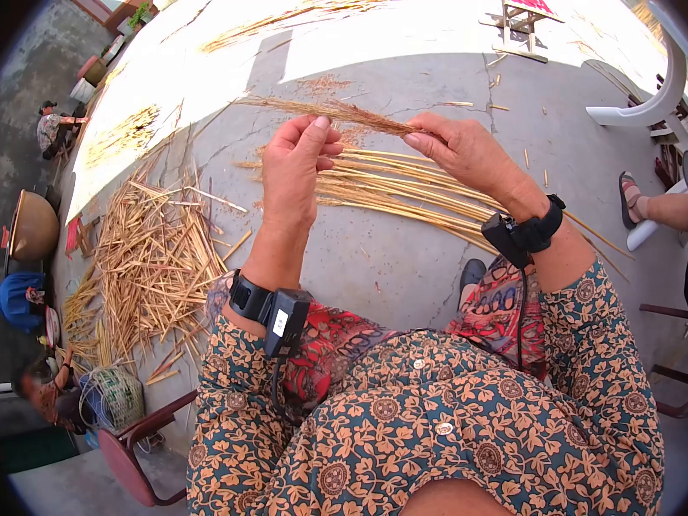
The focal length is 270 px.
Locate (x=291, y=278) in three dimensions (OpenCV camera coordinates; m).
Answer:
(-0.054, 0.021, 0.272)

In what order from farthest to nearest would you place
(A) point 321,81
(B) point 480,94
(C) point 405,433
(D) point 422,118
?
(A) point 321,81 → (B) point 480,94 → (D) point 422,118 → (C) point 405,433

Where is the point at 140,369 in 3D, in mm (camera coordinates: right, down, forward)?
(-947, 502, 874)

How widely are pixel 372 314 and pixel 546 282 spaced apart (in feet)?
1.721

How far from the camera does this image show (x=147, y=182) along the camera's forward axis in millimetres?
945

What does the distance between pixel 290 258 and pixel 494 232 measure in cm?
23.1

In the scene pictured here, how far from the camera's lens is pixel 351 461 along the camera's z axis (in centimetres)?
16.3

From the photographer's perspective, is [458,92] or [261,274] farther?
[458,92]

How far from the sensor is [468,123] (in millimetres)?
220

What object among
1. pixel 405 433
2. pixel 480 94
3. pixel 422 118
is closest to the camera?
pixel 405 433

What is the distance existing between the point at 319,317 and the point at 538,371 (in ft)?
1.154

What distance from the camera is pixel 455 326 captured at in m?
0.438

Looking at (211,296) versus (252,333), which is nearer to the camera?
(252,333)

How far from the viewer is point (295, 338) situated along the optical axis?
0.242m

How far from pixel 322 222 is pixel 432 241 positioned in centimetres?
31.9

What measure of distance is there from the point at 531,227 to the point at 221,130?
3.563ft

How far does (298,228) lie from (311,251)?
1.727ft

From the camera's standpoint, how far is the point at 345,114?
0.246 meters

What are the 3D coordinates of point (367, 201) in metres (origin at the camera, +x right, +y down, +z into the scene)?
(0.066, -0.159, 0.736)

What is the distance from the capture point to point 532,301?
11.08 inches

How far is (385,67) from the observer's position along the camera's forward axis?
808 mm

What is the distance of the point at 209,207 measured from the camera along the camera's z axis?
0.864m
